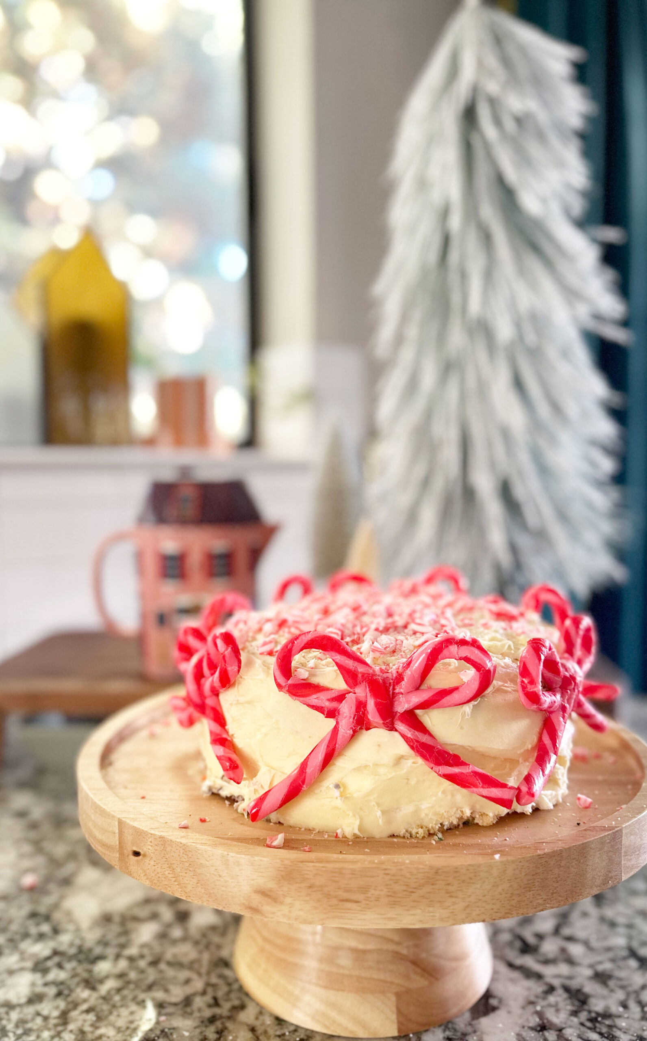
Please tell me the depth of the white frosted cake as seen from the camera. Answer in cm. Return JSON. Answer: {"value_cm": 54}
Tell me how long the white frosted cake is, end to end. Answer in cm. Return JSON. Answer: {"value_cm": 22}
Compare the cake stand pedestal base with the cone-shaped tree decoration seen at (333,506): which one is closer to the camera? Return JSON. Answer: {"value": "cake stand pedestal base"}
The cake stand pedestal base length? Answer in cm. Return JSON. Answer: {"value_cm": 13}
